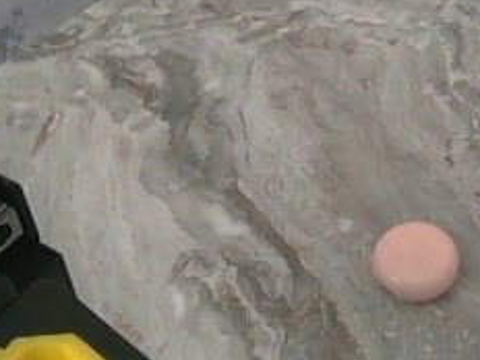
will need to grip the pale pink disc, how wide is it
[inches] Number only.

1.9

